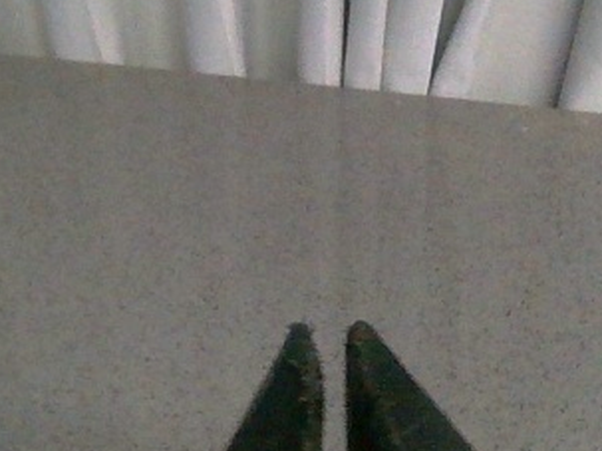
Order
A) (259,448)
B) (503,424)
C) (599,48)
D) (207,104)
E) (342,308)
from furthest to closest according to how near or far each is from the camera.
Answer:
(207,104)
(599,48)
(342,308)
(503,424)
(259,448)

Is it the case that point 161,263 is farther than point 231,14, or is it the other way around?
point 231,14

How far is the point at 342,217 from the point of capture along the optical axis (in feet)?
1.73

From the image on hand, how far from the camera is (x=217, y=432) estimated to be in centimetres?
38.5

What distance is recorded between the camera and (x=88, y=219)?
0.52 metres

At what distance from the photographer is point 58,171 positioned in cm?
57.1

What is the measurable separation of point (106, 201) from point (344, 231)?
6.51 inches

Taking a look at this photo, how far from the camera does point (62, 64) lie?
2.377ft

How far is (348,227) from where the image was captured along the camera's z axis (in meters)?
0.52

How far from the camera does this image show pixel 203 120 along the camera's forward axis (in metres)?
0.64

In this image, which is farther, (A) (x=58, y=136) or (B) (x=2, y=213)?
(A) (x=58, y=136)

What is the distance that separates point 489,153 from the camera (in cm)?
59.2

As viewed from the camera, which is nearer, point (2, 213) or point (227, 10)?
point (2, 213)

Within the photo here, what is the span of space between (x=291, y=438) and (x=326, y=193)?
474 mm

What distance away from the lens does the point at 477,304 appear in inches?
18.05

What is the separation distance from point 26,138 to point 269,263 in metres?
0.25

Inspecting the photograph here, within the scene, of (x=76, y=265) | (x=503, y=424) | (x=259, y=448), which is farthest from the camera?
(x=76, y=265)

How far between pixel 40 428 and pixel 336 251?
20.3 centimetres

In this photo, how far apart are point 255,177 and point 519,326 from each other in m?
0.21

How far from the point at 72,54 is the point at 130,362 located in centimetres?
40.8

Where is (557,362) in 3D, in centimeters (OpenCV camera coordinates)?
(13.3, 7.1, 42.2)

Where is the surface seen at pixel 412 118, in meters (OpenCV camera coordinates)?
(0.089, -0.087, 0.636)

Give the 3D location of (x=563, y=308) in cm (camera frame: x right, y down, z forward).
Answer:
(14.7, 4.6, 45.5)
